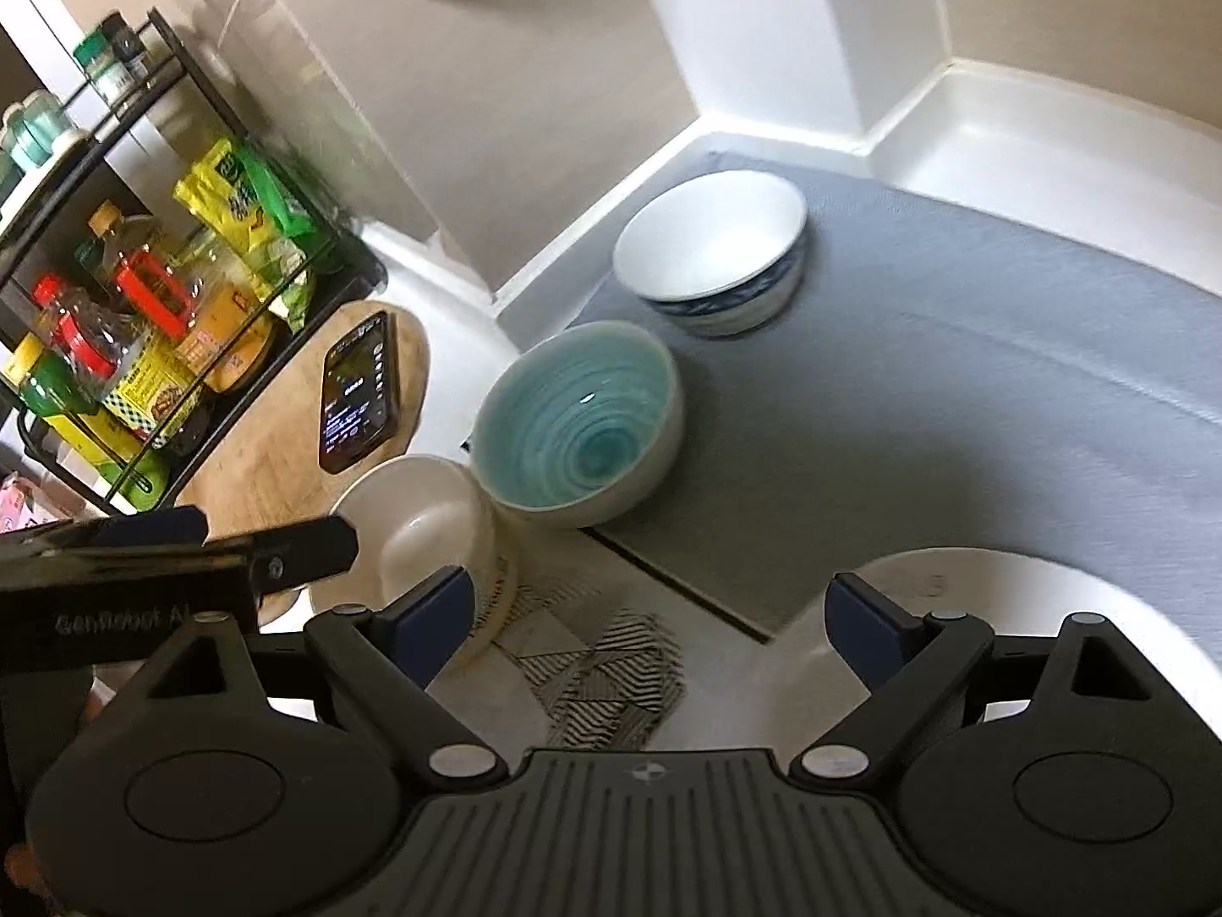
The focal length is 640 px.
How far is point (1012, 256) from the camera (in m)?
0.321
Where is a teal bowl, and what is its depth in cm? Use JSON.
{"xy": [581, 431], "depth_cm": 38.1}
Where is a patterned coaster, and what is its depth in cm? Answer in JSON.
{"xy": [606, 660], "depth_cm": 29.4}
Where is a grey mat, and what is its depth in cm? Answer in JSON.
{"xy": [995, 389], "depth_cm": 28.6}
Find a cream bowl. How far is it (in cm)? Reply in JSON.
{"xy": [420, 524], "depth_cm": 37.9}
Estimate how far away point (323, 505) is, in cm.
42.3
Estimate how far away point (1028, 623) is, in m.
0.207
